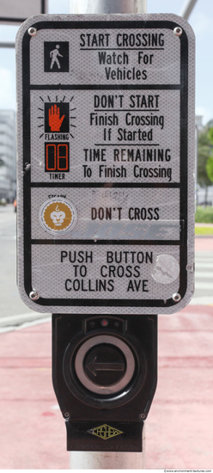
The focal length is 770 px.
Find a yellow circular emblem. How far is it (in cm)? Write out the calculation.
Position in the image: (57, 216)
Endpoints: (39, 215), (76, 218)
Span in pixels = sqrt((76 - 39)**2 + (218 - 215)**2) = 37 px
True span ~ 4.6 cm
Distance from the camera = focal length * true span / span in pixels = 770 * 4.6 / 37 = 95.7 cm
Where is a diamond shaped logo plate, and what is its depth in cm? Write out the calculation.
Position in the image: (105, 432)
Endpoints: (87, 431), (122, 433)
Span in pixels = sqrt((122 - 87)**2 + (433 - 431)**2) = 35 px
True span ~ 4.5 cm
Distance from the camera = focal length * true span / span in pixels = 770 * 4.5 / 35 = 99.0 cm
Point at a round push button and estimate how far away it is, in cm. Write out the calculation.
Position in the image: (105, 365)
Endpoints: (80, 347), (129, 382)
Span in pixels = sqrt((129 - 80)**2 + (382 - 347)**2) = 60 px
True span ~ 7.6 cm
Distance from the camera = focal length * true span / span in pixels = 770 * 7.6 / 60 = 97.5 cm
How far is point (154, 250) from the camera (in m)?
0.954
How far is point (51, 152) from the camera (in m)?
0.952
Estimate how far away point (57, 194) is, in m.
0.952
